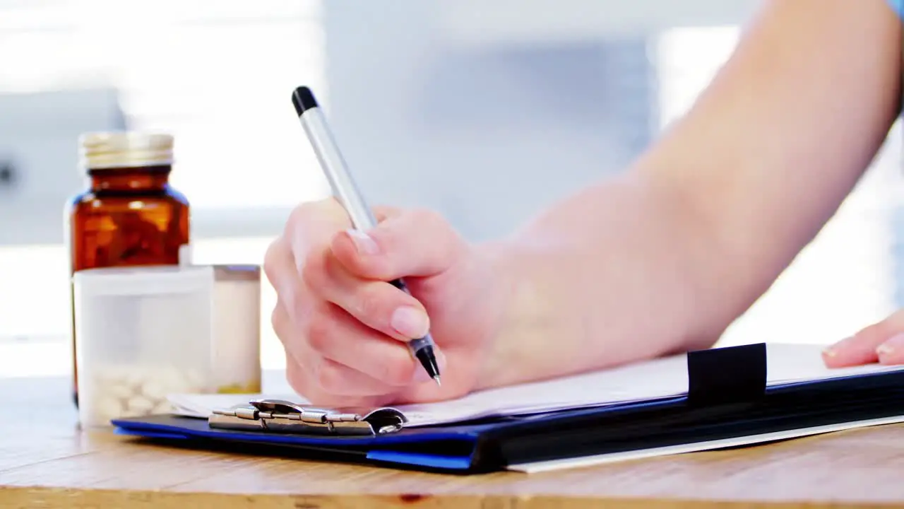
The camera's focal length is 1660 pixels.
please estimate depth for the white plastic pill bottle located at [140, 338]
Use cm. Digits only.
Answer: 76.3
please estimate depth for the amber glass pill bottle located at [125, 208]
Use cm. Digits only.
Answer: 80.8
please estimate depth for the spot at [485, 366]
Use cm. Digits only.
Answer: 75.8
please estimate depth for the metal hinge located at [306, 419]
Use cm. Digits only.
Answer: 64.5
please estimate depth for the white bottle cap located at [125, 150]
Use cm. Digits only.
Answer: 80.1
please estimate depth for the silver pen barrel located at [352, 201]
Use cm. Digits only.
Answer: 70.9
